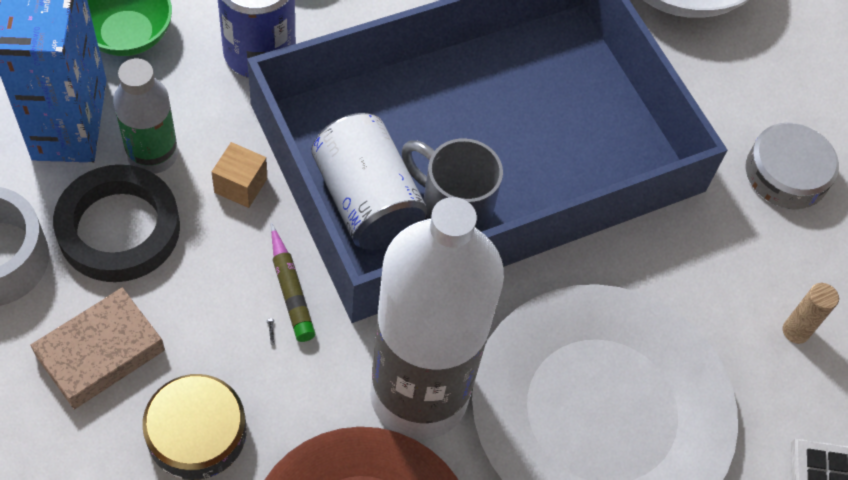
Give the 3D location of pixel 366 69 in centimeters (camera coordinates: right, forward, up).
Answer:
(-5.8, 125.0, 17.3)

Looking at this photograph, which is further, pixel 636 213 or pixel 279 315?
pixel 636 213

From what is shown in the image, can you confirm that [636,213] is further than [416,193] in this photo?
Yes

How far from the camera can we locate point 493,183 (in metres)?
1.142

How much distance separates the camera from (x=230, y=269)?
1138mm

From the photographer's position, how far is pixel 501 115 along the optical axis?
1.243 m

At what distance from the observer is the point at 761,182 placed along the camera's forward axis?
1.205 meters

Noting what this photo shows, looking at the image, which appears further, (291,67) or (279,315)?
(291,67)

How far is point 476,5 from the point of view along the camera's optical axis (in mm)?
1238

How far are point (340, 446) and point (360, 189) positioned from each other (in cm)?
22.9

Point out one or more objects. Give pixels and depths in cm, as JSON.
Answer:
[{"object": "bottle", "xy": [433, 321], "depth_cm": 86.7}, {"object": "cylinder", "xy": [810, 313], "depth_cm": 109.6}]

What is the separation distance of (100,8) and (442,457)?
581mm

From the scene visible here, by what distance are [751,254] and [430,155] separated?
330 mm

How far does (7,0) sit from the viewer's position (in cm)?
105.4

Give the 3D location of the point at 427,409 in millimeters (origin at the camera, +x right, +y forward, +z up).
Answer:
(3, 1009, -139)

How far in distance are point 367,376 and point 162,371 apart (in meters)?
0.180

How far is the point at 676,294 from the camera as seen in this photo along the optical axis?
3.810ft

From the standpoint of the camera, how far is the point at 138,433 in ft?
3.461
